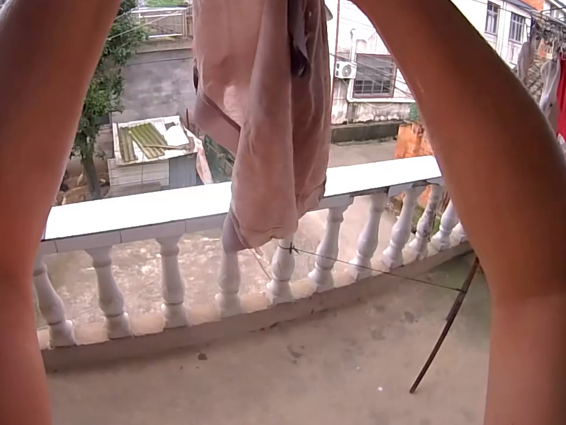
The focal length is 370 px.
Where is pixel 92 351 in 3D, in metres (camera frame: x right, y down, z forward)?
(-0.842, 0.654, 1.430)

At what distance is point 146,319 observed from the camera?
4.970 feet

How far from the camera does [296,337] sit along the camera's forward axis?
181.2 cm

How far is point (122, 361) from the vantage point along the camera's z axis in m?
1.498

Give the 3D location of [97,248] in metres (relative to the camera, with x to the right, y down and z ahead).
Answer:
(-0.651, 0.133, 1.181)

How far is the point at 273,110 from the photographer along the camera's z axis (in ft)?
0.814

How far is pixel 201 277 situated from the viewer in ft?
20.049

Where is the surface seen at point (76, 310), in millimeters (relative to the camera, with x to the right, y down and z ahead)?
(-3318, 1669, 5188)

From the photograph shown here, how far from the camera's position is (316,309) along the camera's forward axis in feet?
6.357

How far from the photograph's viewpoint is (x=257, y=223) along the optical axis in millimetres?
292

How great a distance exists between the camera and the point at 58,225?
109.4 cm

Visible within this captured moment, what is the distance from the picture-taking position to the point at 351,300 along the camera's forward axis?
2.070 metres
